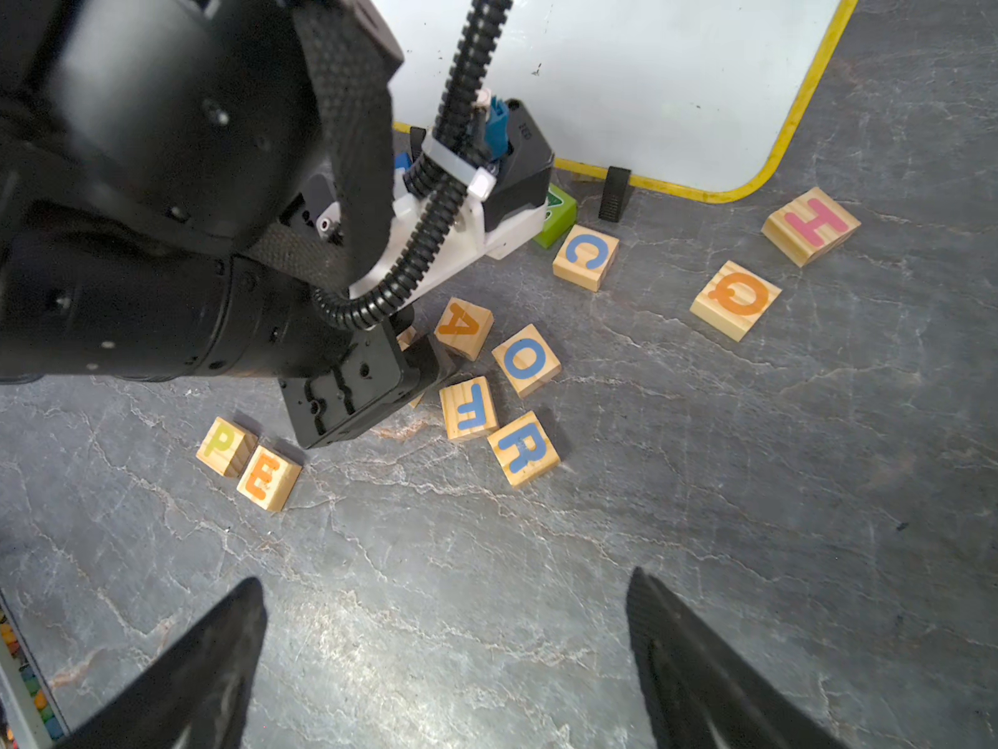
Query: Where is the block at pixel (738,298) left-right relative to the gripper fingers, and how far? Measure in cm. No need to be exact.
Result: Maybe 16cm to the right.
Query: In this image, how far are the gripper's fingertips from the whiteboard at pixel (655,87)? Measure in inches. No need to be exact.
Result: Around 10in, I'd say.
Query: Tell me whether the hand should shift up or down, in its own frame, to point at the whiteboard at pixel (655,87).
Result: You'd move up.
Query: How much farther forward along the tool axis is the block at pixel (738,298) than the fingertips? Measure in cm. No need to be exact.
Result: It's 15cm.
